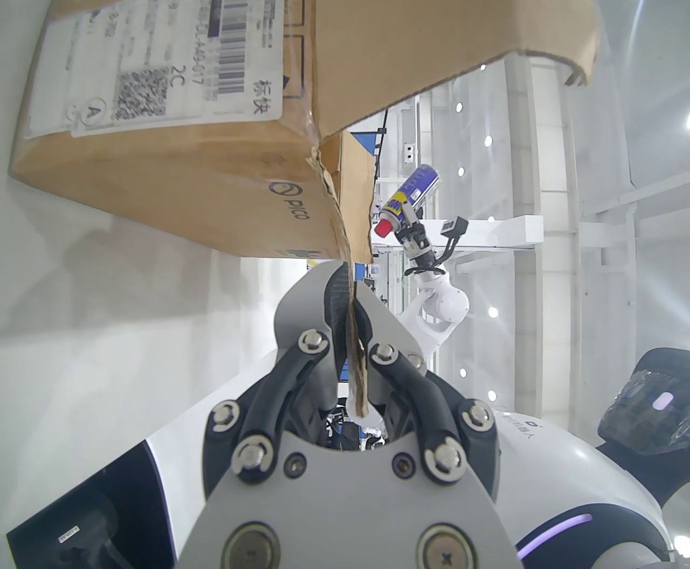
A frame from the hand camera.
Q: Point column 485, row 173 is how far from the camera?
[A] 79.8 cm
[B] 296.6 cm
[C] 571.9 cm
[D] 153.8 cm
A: C
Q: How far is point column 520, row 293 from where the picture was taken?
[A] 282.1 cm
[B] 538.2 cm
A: B
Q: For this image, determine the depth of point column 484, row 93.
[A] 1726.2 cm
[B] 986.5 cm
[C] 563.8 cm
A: C
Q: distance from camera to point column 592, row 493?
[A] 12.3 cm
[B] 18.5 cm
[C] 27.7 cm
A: C
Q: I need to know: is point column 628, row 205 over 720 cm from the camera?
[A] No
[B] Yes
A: A
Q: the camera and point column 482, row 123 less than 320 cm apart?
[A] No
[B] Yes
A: A
